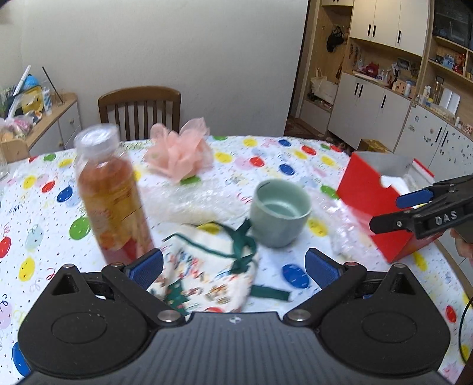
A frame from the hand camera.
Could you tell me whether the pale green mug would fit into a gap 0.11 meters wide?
Yes.
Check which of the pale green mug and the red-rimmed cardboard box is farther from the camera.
The red-rimmed cardboard box, by depth.
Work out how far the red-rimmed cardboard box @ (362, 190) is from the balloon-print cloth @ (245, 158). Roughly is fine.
0.28 meters
